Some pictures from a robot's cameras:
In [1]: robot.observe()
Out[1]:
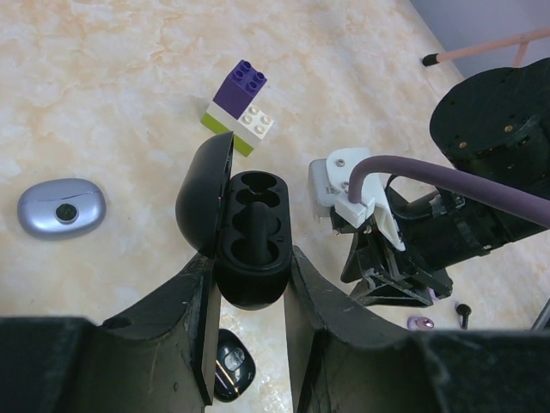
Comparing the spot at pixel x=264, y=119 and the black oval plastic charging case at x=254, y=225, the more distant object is the spot at pixel x=264, y=119.
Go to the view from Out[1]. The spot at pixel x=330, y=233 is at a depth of 429 millimetres.
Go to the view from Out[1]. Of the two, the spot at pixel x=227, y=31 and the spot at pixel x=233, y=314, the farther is the spot at pixel x=227, y=31.
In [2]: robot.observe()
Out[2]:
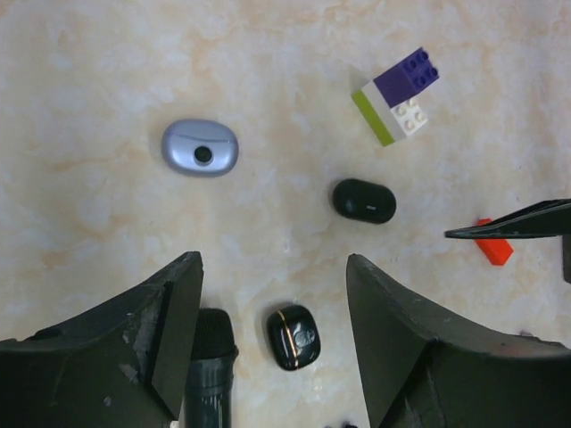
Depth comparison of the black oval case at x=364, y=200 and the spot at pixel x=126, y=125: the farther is the black oval case at x=364, y=200.
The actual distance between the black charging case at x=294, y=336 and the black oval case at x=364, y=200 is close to 139 millimetres.
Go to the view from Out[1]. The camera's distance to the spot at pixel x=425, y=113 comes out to 628 millimetres.
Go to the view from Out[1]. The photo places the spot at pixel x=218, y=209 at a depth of 109 millimetres.
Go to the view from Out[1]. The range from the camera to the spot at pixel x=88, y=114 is 340 millimetres.
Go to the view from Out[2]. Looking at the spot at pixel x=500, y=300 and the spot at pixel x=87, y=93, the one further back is the spot at pixel x=500, y=300.
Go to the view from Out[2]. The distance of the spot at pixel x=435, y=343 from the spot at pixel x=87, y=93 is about 324 millimetres.
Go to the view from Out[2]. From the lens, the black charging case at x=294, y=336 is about 325 millimetres away.
